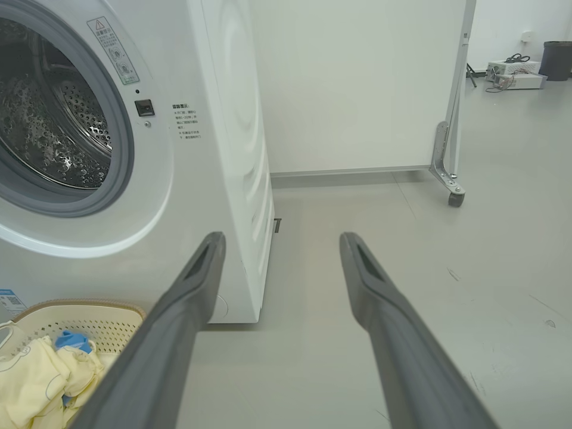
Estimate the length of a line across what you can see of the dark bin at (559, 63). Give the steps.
True span ≈ 27.0 cm
Edge pixels: (557, 80), (564, 41)
Span in pixels = sqrt((564 - 557)^2 + (80 - 41)^2) = 40 px
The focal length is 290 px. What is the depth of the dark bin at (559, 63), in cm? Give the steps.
Distance = focal length * true span / span in pixels = 290 * 27.0 / 40 = 195.8 cm
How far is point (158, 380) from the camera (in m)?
0.061
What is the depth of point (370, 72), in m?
0.876
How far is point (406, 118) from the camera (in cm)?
94.8
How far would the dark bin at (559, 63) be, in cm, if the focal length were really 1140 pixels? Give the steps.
Distance = focal length * true span / span in pixels = 1140 * 27.0 / 40 = 769.5 cm
